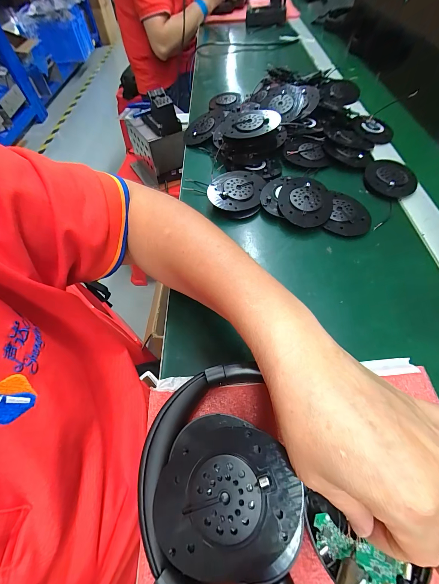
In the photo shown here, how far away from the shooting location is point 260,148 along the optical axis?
379mm

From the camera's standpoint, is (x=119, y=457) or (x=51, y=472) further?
(x=119, y=457)

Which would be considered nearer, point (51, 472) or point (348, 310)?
point (51, 472)

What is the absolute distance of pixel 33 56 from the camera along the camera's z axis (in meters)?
1.854

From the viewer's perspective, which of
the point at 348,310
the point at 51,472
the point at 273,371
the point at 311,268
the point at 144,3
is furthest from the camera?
the point at 144,3

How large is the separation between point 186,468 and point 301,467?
0.236 ft

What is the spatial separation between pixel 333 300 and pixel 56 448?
269mm

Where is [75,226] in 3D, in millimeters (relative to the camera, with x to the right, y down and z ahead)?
(-102, -47, 181)

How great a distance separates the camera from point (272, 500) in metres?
0.146

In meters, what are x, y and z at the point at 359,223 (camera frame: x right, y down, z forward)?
(0.173, -0.085, 0.317)

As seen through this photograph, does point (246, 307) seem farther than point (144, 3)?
No

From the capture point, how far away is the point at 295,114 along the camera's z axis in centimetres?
40.4

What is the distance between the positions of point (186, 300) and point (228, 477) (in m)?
0.155

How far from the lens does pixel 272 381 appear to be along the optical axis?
137mm

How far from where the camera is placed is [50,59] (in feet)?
5.773

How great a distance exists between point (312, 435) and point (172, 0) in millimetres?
1162

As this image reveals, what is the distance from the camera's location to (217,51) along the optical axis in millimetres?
694

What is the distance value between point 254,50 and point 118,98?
0.862m

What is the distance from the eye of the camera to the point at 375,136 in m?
0.422

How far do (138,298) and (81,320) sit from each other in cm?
99.4

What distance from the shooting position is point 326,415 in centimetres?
12.1

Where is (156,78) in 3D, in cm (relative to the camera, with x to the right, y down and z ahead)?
(-22.6, -76.4, 91.5)

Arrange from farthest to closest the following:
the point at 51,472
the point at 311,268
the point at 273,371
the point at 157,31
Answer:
the point at 157,31, the point at 311,268, the point at 51,472, the point at 273,371
